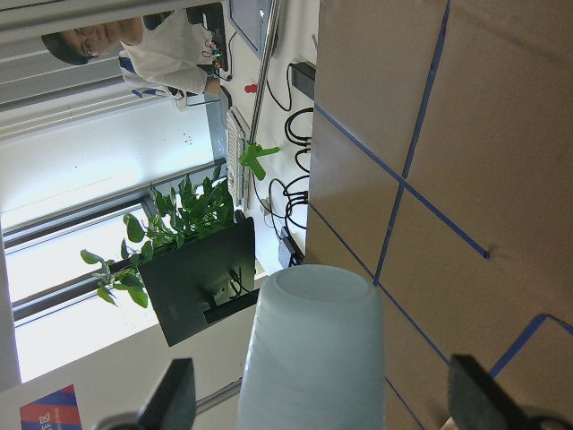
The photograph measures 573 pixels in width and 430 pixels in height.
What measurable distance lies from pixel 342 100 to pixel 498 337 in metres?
0.403

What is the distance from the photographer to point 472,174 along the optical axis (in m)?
0.478

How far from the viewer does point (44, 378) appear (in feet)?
8.092

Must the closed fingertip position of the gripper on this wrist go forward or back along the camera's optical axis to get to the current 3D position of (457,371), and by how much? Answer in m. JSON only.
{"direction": "back", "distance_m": 0.024}

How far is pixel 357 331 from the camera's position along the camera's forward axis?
0.170 metres

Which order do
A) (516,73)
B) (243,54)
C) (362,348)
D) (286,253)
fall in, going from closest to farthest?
(362,348), (516,73), (243,54), (286,253)

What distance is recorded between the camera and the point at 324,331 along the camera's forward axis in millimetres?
166

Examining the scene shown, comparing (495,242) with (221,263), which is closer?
(495,242)

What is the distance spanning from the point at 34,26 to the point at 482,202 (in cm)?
52.1

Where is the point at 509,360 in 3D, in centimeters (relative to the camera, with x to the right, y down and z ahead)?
(28.4, 18.7, 53.3)

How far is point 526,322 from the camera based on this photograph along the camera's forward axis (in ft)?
1.588

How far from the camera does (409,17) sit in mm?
477

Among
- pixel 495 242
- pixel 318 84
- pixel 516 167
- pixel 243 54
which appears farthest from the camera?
pixel 243 54

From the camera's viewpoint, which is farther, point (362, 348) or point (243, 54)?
point (243, 54)

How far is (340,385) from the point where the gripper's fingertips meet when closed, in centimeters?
1.4

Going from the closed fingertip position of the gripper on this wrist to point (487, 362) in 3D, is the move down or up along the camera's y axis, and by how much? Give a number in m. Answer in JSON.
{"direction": "down", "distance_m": 0.145}

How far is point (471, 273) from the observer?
1.761ft

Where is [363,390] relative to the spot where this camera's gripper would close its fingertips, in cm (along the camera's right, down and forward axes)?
(1.9, 1.4, 1.0)

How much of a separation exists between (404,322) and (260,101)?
22.39 inches

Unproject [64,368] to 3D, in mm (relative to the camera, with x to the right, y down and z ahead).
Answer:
(-1356, 928, 2507)

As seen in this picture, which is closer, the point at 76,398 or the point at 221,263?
the point at 221,263

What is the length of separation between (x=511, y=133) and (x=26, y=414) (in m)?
2.823

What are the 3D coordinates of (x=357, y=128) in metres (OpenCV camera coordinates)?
(0.108, -0.135, 0.648)

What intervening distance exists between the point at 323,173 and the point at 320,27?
263 mm

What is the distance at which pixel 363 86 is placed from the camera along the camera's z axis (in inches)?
23.42

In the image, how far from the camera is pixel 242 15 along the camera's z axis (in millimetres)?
973

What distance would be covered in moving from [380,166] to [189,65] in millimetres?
1200
